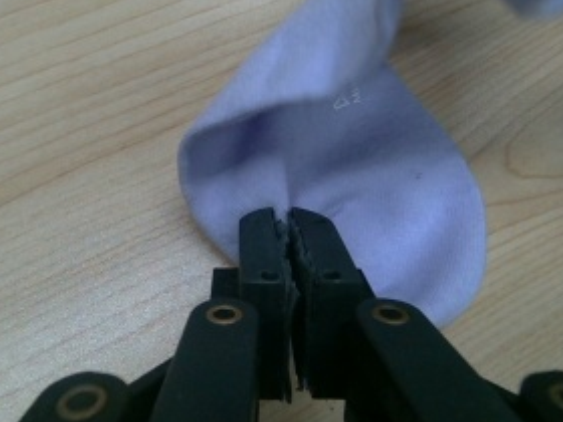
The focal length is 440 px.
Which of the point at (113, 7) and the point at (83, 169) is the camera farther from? the point at (113, 7)
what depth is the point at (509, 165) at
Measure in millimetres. 138mm
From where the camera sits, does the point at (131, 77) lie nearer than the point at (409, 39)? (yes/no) yes
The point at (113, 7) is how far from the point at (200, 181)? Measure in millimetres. 86mm
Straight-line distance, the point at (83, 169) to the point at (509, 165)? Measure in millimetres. 125mm
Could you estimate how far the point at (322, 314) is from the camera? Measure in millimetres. 74mm
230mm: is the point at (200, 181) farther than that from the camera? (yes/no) no
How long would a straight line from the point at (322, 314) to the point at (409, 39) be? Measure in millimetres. 114mm
